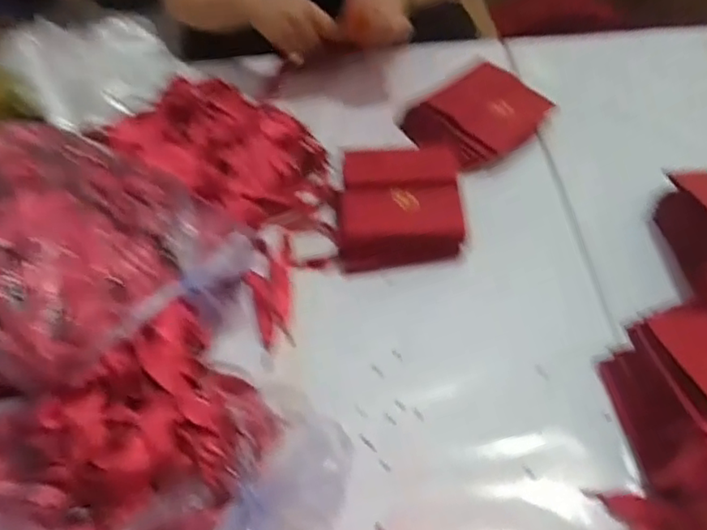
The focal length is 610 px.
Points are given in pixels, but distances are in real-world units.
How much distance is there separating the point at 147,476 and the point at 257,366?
6.31 inches

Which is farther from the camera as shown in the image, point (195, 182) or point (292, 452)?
point (195, 182)

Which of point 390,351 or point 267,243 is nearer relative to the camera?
point 390,351

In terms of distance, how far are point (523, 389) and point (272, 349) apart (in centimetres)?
26.2

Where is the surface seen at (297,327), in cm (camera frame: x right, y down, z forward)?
(-6.0, 6.8, 66.8)

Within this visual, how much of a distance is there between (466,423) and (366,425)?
9.7 centimetres

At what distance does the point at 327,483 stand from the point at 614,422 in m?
0.275

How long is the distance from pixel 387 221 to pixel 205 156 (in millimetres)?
258

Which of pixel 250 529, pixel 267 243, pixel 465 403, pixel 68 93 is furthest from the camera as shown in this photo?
pixel 68 93

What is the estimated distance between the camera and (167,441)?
0.514 metres

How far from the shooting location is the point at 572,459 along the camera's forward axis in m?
0.548

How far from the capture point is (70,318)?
0.558 metres

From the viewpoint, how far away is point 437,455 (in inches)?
22.56

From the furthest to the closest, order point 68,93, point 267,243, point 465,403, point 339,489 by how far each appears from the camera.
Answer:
point 68,93
point 267,243
point 465,403
point 339,489

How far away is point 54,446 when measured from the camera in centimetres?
53.4

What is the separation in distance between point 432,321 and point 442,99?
35.5 centimetres

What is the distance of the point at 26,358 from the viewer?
1.803ft

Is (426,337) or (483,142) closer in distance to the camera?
(426,337)

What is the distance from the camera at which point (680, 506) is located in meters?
0.479

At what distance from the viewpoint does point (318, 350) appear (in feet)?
2.126

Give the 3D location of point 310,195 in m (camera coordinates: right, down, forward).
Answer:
(-0.056, -0.090, 0.800)

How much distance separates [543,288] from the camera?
64.4 cm

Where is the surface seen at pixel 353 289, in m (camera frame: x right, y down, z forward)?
(0.001, 0.028, 0.695)
